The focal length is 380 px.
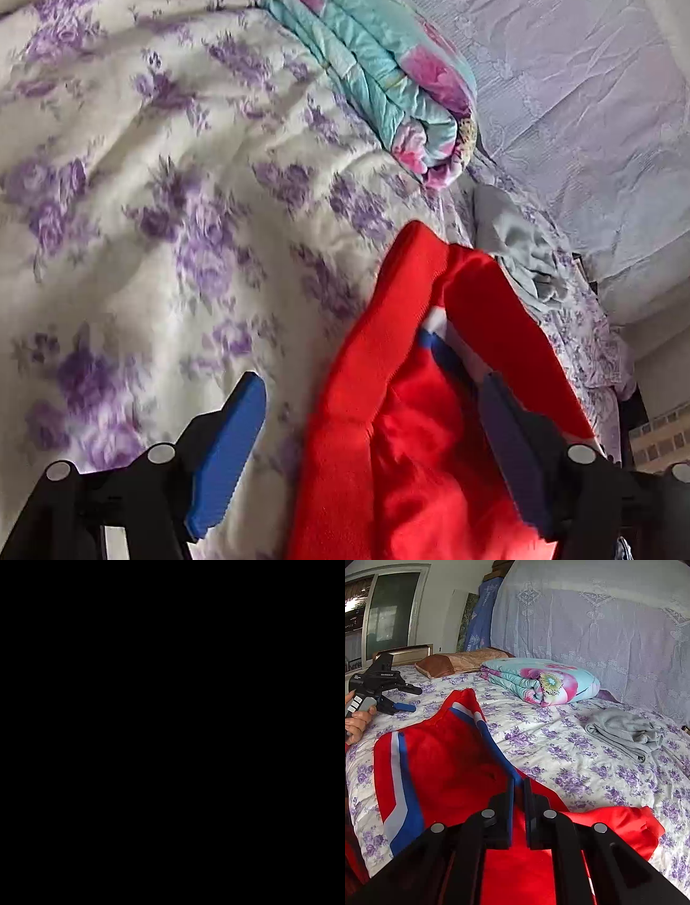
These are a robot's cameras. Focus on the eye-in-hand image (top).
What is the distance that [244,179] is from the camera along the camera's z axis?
21.0cm

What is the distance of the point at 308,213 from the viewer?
0.803ft

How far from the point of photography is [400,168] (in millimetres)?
417

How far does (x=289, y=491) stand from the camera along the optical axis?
0.138m

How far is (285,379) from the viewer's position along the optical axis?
0.169 metres

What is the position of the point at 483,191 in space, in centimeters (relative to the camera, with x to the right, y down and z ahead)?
(25.5, -16.7, 66.1)

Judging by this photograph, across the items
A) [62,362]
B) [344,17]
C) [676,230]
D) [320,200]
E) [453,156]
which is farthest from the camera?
[676,230]

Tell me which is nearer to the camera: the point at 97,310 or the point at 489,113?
the point at 97,310

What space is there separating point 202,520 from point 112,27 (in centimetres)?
24.2

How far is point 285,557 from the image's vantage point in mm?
118

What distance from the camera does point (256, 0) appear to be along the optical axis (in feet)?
1.115

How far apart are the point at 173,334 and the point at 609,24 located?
93.0 centimetres

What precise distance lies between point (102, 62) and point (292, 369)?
18.7 centimetres

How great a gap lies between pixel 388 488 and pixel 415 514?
0.018m

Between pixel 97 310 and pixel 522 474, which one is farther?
pixel 97 310

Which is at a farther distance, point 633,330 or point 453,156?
point 633,330

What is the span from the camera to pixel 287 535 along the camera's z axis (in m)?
0.125

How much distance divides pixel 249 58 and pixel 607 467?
326 millimetres

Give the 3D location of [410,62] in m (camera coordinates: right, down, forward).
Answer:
(0.070, -0.243, 0.370)

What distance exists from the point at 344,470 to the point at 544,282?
23.92 inches

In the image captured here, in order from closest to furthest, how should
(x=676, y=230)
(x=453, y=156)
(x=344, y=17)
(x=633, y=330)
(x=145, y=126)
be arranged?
(x=145, y=126)
(x=344, y=17)
(x=453, y=156)
(x=676, y=230)
(x=633, y=330)

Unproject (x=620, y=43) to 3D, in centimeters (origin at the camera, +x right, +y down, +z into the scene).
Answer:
(58.6, -52.3, 54.4)

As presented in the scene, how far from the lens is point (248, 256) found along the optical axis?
188 millimetres
